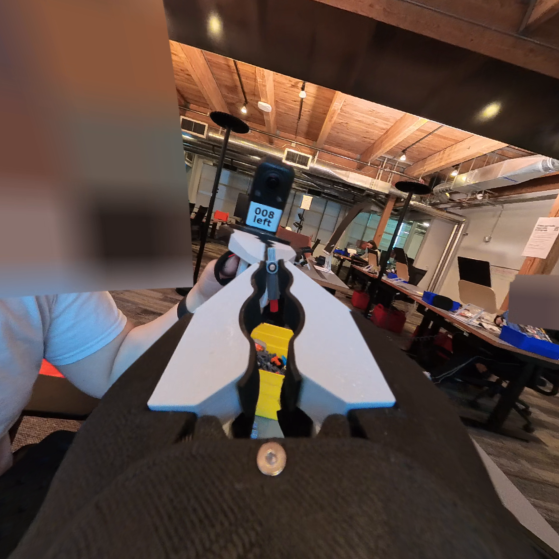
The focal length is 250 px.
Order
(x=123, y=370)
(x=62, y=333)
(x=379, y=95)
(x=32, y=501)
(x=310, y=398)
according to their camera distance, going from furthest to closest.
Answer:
(x=379, y=95) → (x=123, y=370) → (x=62, y=333) → (x=32, y=501) → (x=310, y=398)

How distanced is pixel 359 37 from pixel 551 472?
3.767 m

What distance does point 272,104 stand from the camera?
492.4cm

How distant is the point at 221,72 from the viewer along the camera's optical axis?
4730mm

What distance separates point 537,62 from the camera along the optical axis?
7.606ft

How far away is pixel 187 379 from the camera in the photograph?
6.9 cm

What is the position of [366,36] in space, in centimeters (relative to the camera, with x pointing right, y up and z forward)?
(79.9, 223.0, 237.2)

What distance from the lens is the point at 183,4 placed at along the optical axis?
2410 mm

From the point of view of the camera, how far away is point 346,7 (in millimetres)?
2242

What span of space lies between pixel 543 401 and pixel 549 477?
1.686m

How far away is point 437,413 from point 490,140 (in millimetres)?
5536

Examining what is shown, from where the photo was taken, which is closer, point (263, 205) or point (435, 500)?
point (435, 500)

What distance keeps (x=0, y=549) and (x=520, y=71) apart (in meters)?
3.831

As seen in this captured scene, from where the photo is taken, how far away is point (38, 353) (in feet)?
1.006

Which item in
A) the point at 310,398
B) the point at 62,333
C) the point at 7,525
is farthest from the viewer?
the point at 62,333

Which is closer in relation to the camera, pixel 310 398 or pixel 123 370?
pixel 310 398

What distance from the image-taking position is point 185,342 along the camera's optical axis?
81 millimetres

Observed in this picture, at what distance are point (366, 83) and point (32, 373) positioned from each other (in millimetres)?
3316

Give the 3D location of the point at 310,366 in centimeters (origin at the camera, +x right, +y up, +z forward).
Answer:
(0.9, -2.6, 7.3)

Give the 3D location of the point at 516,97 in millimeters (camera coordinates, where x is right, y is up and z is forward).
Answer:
(2177, 1667, 2380)

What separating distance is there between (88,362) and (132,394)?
0.378m

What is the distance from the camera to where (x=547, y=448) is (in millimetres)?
1948

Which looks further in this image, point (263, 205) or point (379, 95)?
point (379, 95)
